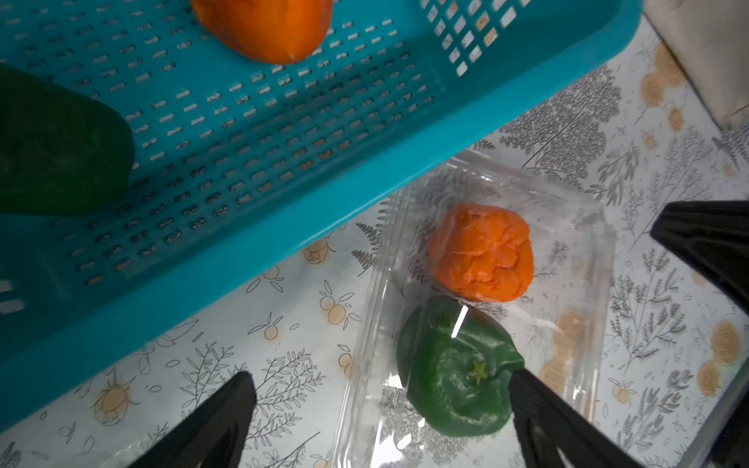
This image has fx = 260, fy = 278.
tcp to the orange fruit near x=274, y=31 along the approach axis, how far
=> Roughly 100 mm
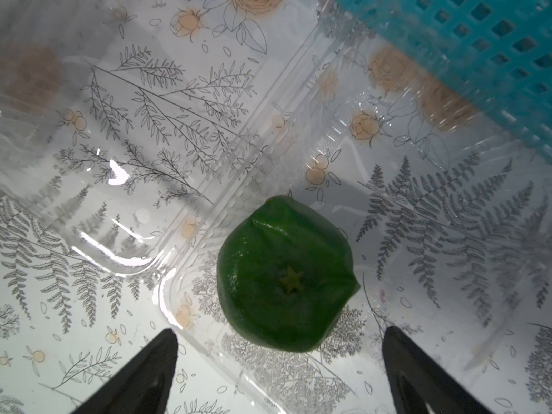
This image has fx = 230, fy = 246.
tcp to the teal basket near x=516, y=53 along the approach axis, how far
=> Roughly 73 mm
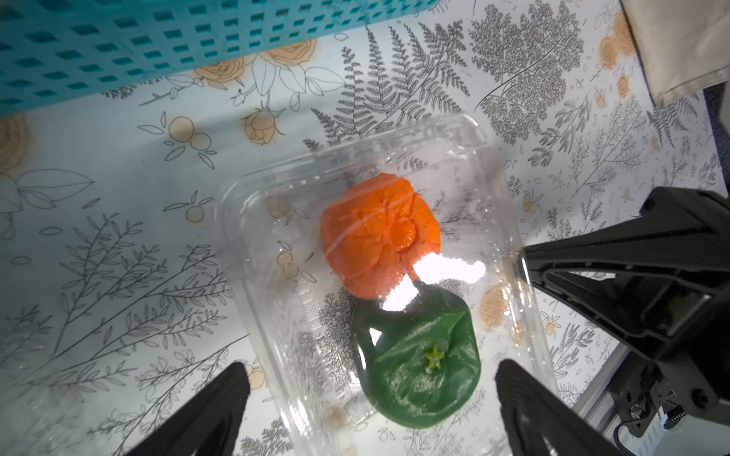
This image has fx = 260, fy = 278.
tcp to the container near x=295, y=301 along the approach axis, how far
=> Roughly 57 mm
